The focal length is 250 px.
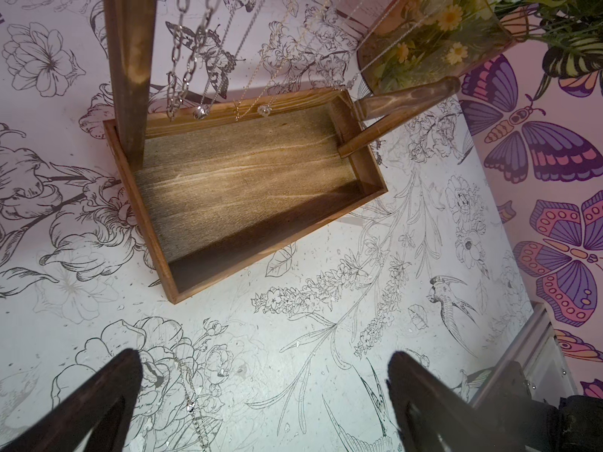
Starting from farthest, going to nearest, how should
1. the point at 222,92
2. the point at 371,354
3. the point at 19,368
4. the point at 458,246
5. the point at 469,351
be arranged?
1. the point at 458,246
2. the point at 469,351
3. the point at 371,354
4. the point at 222,92
5. the point at 19,368

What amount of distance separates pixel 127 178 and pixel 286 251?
18.0cm

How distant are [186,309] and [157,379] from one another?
57 mm

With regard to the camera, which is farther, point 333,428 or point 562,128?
point 562,128

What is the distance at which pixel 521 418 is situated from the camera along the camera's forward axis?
0.44 metres

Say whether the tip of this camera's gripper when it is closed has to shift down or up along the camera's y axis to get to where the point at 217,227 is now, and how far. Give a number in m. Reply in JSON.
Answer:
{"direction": "up", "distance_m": 0.047}

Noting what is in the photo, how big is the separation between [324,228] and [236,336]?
0.17 m

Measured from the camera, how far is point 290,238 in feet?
0.86

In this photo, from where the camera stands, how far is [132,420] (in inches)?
7.51

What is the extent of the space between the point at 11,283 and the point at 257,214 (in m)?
0.21

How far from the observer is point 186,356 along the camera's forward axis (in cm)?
22.2

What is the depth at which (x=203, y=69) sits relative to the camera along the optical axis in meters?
0.28

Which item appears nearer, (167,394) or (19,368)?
(19,368)

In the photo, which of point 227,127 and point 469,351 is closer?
point 227,127

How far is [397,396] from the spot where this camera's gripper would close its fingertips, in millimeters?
50

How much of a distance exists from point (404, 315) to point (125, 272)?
37.1 centimetres

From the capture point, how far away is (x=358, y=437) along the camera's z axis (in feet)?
1.04

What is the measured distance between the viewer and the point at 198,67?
0.28 m

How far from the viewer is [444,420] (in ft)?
0.26

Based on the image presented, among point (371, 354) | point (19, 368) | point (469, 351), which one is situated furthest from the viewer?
point (469, 351)

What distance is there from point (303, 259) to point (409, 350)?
0.21 meters

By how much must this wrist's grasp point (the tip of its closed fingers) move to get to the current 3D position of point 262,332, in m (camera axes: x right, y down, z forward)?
(-0.029, 0.057, 0.172)

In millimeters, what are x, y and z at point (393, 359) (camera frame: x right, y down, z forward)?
(35, 48, 105)

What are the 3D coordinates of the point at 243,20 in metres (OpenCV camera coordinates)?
(-0.078, -0.256, 0.324)

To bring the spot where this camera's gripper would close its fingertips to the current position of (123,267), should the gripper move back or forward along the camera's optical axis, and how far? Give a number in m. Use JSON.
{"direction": "forward", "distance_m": 0.108}

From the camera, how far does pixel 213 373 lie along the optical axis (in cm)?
23.3

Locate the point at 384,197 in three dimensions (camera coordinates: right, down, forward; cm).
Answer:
(12.8, -4.2, 42.5)
